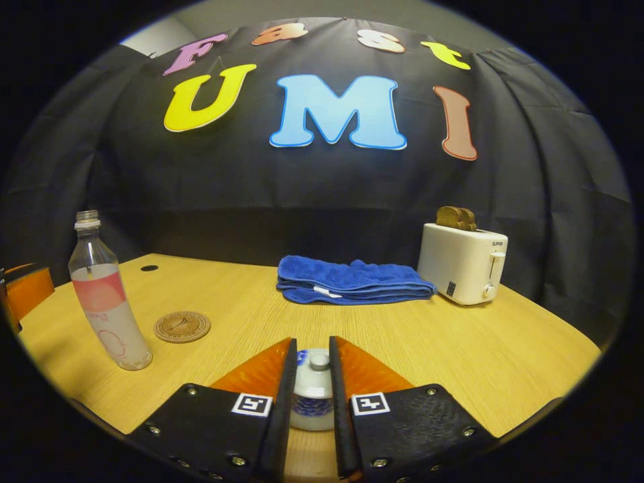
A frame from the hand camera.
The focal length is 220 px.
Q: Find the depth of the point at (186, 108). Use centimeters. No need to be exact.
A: I'd estimate 45 cm.
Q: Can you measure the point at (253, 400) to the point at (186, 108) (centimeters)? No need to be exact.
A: Around 79 cm.
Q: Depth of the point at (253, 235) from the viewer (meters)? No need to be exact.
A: That's 0.59 m.
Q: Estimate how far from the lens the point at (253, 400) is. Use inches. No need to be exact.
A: About 2 in.
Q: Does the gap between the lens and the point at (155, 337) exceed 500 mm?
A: no
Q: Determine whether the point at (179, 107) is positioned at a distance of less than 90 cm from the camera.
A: yes
